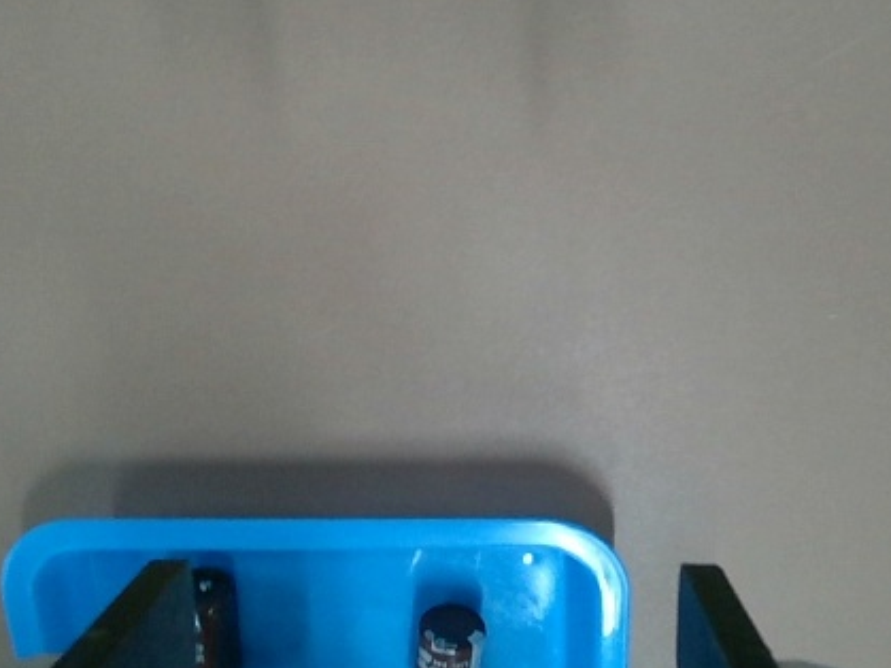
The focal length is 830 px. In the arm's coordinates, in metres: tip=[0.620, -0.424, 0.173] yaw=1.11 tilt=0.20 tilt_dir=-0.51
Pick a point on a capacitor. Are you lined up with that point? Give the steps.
Capacitor: pixel (449, 628)
Where the gripper would land: (465, 324)
Gap right in the image ≈ -0.010 m
Gap up in the image ≈ -0.133 m
Image right, in the arm's axes = (cos(yaw), sin(yaw)) = (cos(1.11), sin(1.11)) = (0.445, 0.896)
Image up, in the arm's axes = (-sin(yaw), cos(yaw)) = (-0.896, 0.445)
Move = gap right × image right + gap up × image up = -0.010 × (0.445, 0.896) + (-0.133) × (-0.896, 0.445) = (0.115, -0.068) m
Target = tip + move = (0.620, -0.424) + (0.115, -0.068) = (0.735, -0.492) m
Distance to move = √(0.115² + (-0.068)²) = 0.134 m
Lined up (within 0.02 m)? 0.134 ≥ 0.02, so no
